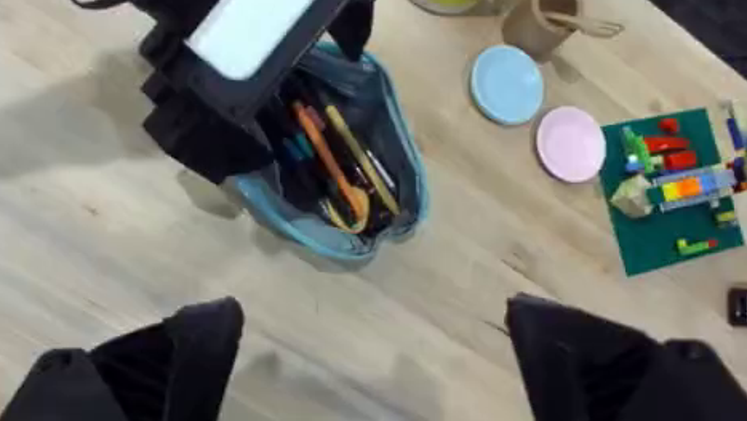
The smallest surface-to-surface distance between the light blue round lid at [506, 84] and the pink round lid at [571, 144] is 1.4 centimetres.
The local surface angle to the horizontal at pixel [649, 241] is 2 deg.
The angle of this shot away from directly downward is 20 deg.
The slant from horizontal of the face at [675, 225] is 1 deg.
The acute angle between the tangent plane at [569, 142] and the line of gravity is 87 deg.
